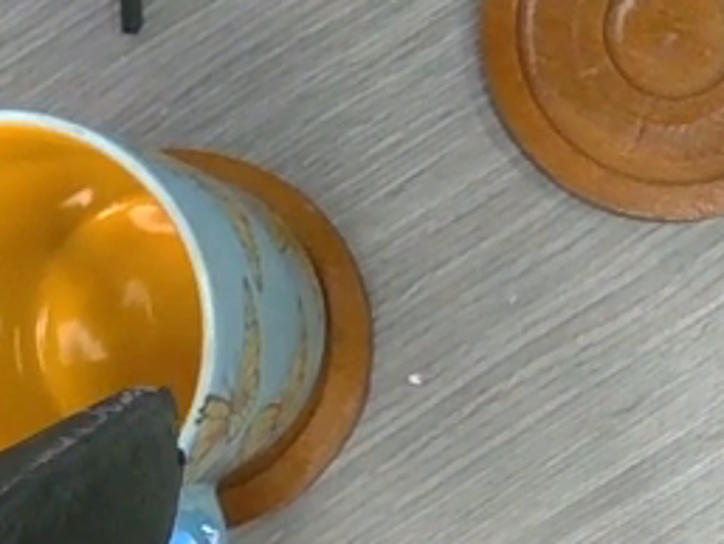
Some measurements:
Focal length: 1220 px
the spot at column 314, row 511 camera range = 0.36 meters
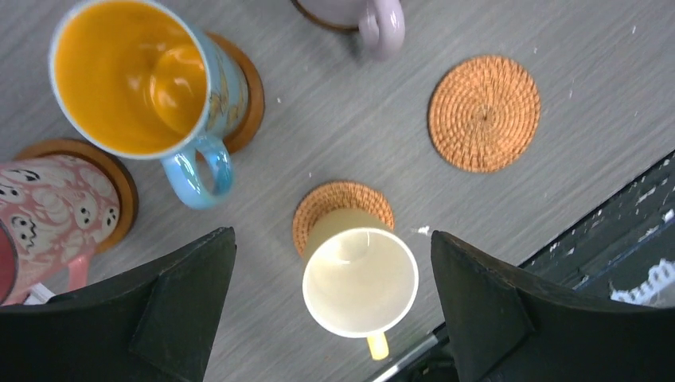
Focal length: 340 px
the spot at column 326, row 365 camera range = 0.38 meters
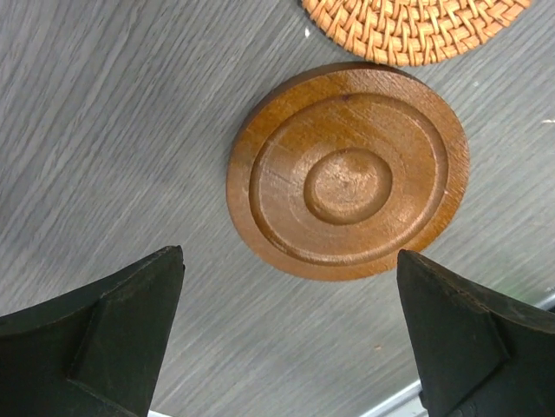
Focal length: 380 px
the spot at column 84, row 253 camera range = 0.20 meters
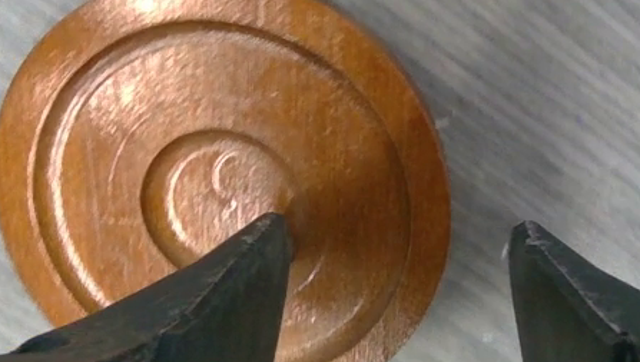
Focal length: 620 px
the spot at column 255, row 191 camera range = 0.15 meters
